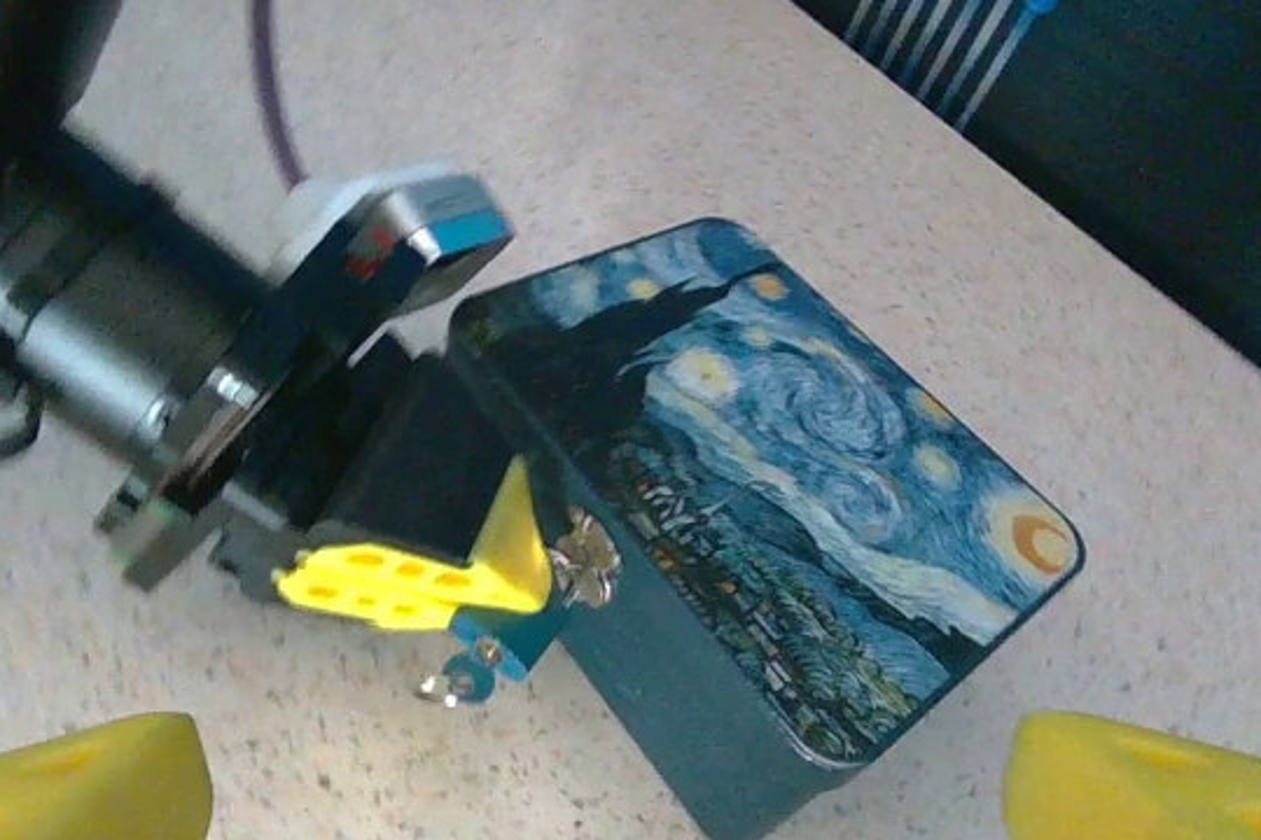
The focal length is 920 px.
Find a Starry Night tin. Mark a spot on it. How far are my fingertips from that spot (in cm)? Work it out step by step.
Where the fingertips would meet: pixel (605, 759), depth ≈ 9.3 cm
Starry Night tin: pixel (834, 551), depth ≈ 25.3 cm
Ahead = object depth − fingertip depth = 25.3 − 9.3 = 16.0 cm
Right of the fingertips ≈ 6.6 cm
Down from the fingertips ≈ 0.2 cm
Distance = √(ahead² + right² + down²) = √(16.0² + 6.6² + 0.2²) = 17.3 cm
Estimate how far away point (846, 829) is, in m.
0.280
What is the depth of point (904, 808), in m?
0.289
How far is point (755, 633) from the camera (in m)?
0.231
